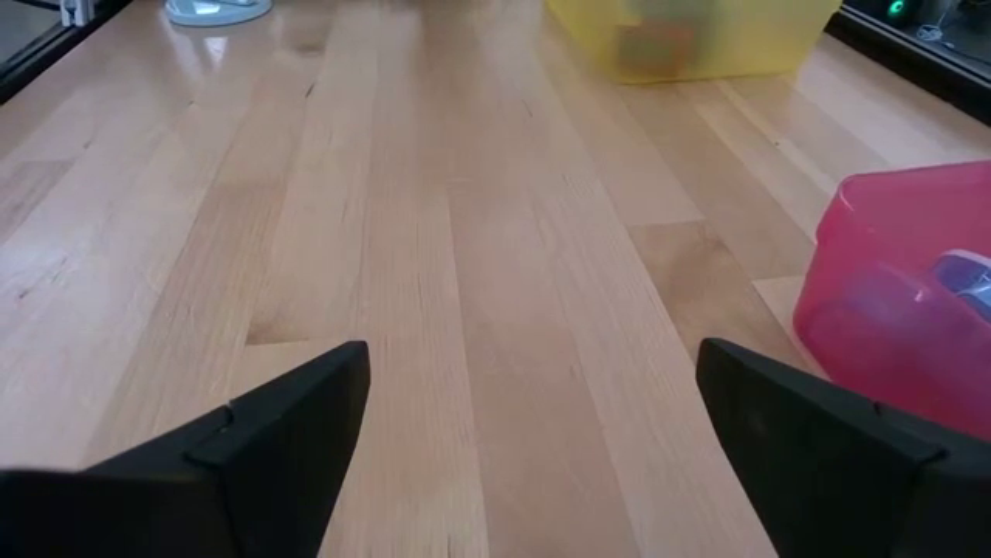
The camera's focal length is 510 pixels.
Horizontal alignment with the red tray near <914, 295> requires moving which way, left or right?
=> right
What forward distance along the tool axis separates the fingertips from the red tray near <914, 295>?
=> 4.9 cm
